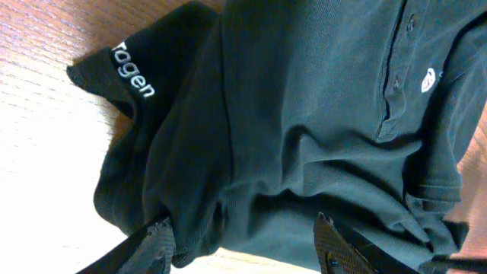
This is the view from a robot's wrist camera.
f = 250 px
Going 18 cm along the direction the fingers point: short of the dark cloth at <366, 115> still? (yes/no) no
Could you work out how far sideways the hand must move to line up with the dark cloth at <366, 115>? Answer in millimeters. 97 mm to the right
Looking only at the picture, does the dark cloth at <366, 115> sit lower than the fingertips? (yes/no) no
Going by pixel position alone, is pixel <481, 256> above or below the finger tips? below
